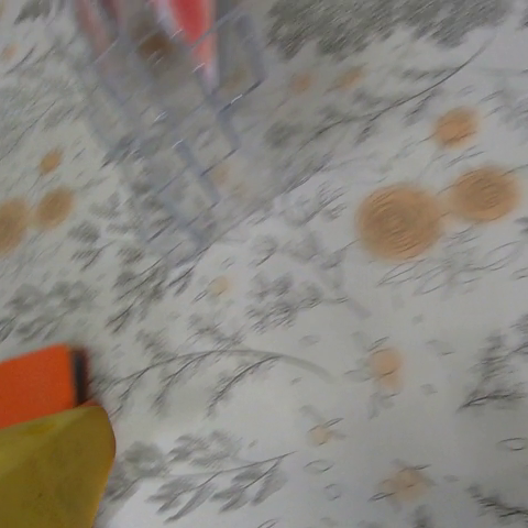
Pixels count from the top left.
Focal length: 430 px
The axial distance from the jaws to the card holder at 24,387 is 10.4 centimeters.
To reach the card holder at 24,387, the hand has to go left.
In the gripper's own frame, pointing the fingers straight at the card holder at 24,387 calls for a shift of 15.5 centimeters left and 8.0 centimeters down.
